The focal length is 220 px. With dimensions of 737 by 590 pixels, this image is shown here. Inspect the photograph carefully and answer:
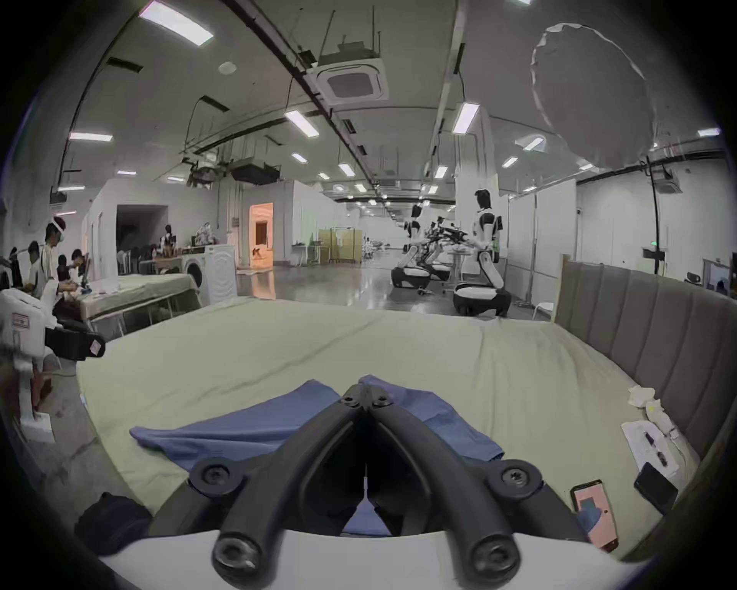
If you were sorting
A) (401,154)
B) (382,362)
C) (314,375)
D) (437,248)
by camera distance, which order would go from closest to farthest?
(314,375) → (382,362) → (437,248) → (401,154)

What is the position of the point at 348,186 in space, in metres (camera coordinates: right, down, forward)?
(-0.797, -4.268, 7.850)

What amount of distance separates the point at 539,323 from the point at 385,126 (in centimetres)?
764.6

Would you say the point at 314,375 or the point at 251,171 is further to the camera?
the point at 251,171

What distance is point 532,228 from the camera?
2.63m

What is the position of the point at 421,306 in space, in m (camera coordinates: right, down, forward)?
(0.726, 0.150, 2.927)

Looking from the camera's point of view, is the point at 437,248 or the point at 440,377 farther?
the point at 437,248

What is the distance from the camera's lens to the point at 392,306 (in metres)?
2.94

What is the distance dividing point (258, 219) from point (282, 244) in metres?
1.70

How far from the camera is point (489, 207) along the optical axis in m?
2.19

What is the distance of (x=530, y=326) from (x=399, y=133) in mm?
7905

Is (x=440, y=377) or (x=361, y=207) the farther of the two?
(x=361, y=207)

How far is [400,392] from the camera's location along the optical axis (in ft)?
1.51

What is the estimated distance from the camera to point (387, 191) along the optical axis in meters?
8.13

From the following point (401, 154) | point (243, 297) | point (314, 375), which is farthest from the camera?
point (401, 154)

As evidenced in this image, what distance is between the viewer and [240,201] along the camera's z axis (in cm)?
673.6

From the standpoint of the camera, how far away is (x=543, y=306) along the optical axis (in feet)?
4.47

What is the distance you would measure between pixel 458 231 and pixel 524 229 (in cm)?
174.4

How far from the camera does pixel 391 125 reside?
19.030ft

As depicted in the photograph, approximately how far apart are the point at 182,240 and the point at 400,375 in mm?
7854

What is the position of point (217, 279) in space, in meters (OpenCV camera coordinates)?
(-1.966, -0.208, 2.401)

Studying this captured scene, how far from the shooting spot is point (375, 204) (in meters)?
7.79

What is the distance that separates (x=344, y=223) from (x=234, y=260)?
238.60 inches
